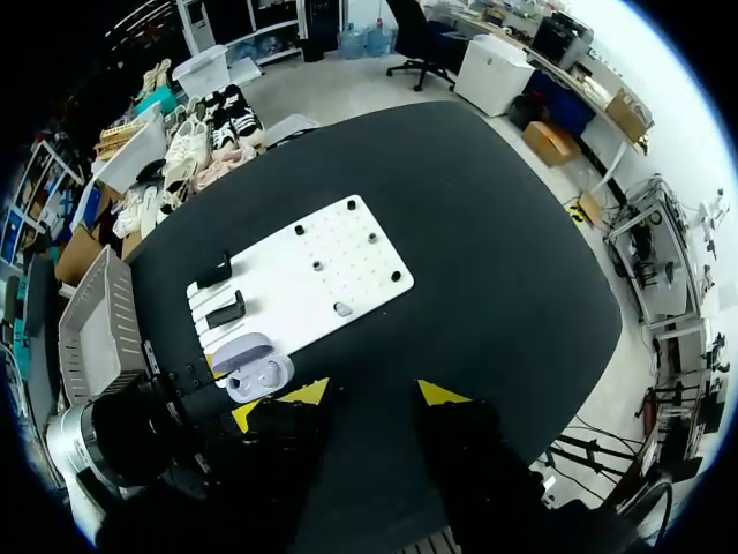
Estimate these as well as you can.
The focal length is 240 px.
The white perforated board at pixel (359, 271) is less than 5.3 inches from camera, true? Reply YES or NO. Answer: NO
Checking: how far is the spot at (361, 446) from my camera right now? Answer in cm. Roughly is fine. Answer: 26 centimeters
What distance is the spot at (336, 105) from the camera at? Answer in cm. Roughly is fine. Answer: 148 centimeters
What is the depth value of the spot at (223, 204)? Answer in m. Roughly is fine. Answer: 0.34 meters
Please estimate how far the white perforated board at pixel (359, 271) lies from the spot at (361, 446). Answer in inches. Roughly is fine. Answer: 9 inches
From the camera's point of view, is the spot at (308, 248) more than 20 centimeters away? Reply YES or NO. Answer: YES
